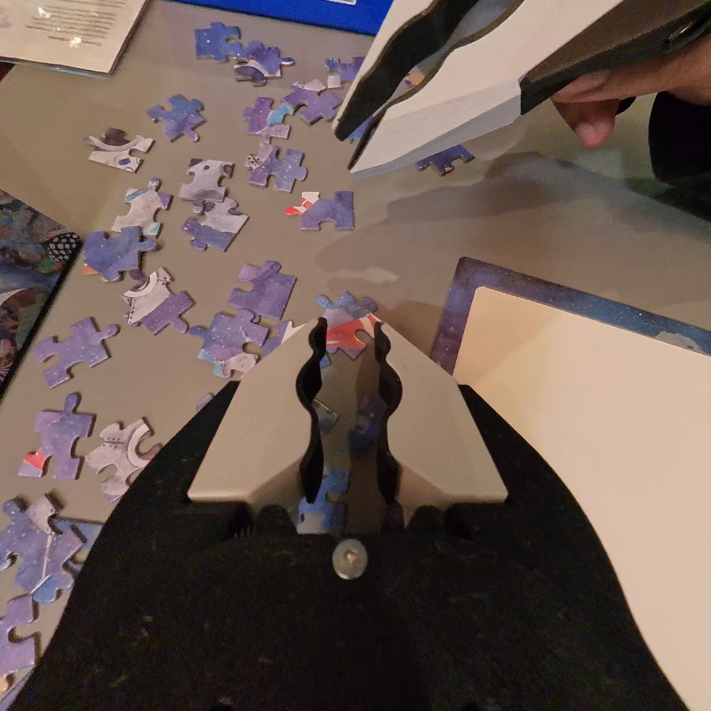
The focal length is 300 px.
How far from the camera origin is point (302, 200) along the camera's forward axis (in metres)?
0.185

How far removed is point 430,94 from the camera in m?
0.100

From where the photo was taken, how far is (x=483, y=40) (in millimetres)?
91

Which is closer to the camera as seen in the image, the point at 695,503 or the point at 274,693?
the point at 274,693

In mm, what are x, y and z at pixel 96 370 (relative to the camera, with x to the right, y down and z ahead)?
(-137, 8, 158)

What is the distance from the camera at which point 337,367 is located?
161 mm

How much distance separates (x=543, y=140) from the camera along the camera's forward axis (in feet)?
0.658

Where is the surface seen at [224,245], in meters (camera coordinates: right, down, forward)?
(-0.077, -0.065, 0.176)

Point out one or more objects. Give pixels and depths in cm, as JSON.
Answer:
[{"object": "grey table", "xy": [442, 215], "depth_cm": 18.5}]

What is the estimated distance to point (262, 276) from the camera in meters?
0.172

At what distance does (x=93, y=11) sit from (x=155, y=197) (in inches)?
6.78

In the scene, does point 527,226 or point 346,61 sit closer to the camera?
point 527,226

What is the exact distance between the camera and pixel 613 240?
183 mm

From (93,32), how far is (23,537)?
0.324 m

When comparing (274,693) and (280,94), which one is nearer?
(274,693)

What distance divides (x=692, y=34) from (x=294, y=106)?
197mm

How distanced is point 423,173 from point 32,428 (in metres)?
0.261

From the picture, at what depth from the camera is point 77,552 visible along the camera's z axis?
13.7cm
